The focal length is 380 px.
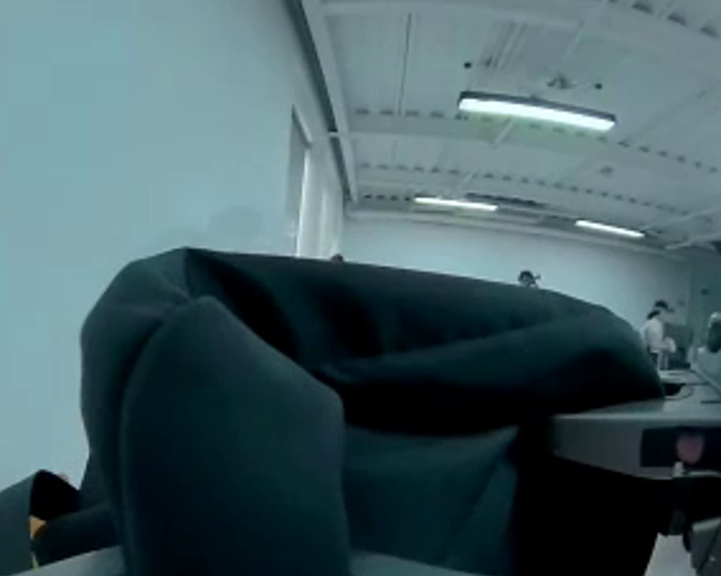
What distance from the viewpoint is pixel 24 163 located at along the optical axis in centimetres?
41.5

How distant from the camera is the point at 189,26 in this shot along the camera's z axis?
2.968 feet

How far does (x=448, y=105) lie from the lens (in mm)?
3436

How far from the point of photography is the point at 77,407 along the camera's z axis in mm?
546

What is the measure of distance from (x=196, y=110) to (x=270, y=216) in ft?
1.285

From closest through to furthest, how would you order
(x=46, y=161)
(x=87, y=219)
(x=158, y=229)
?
(x=46, y=161) < (x=87, y=219) < (x=158, y=229)

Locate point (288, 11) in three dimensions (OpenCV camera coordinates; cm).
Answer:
(-30.2, -161.9, 204.3)

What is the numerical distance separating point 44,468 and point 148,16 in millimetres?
988

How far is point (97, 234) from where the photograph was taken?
603 mm

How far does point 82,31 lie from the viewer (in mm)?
508

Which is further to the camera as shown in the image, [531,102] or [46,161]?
[531,102]

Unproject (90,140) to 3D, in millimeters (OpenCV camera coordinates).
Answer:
(-458, -289, 562)

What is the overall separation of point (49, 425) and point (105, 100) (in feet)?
2.048

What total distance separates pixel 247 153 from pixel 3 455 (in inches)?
53.32

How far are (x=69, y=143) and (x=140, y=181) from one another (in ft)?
0.754

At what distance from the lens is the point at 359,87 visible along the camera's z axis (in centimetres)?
318.7

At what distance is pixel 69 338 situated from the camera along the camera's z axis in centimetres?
52.8

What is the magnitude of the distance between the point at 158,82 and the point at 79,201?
0.407 m

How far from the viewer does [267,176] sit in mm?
1773

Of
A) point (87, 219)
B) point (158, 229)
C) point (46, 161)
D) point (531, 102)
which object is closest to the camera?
point (46, 161)

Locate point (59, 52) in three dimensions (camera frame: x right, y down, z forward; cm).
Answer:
(-44.6, -42.1, 46.1)

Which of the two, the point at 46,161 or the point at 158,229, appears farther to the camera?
the point at 158,229
